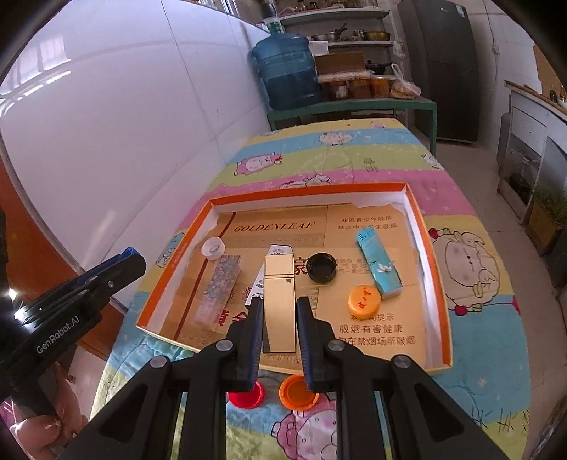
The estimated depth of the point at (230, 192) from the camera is 41.1 centimetres.
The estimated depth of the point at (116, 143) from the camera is 23.9 centimetres.
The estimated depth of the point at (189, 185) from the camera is 41.9 centimetres.
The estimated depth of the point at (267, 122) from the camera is 88.3 centimetres.
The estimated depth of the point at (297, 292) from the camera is 21.4 centimetres.
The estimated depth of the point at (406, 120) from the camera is 155.0 centimetres.
